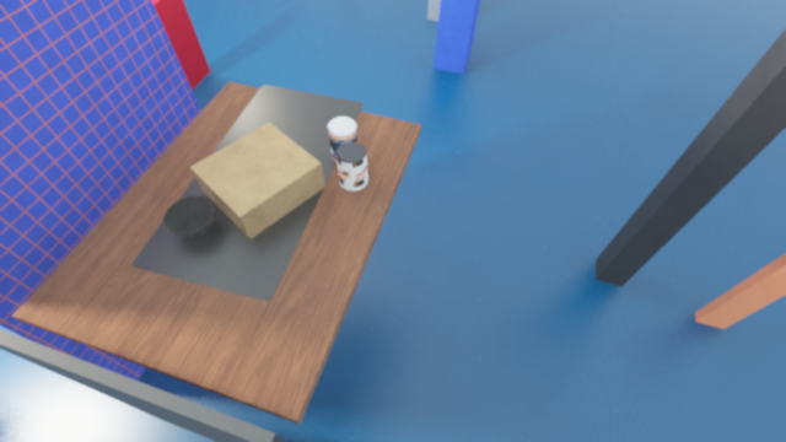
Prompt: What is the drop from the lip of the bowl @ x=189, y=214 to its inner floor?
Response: 0.049 m

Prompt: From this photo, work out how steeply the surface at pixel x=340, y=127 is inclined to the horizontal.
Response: 1°

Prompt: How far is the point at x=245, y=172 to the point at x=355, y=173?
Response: 0.261 m

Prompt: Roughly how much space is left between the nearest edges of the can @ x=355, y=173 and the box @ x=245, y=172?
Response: 0.038 m

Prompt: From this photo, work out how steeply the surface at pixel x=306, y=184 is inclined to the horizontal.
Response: 90°

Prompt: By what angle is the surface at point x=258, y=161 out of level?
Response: 0°

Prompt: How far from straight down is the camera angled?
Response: 36°

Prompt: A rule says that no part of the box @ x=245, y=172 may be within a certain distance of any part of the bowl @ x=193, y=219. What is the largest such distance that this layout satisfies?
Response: 0.013 m

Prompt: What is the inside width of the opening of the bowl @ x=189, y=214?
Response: 0.109 m

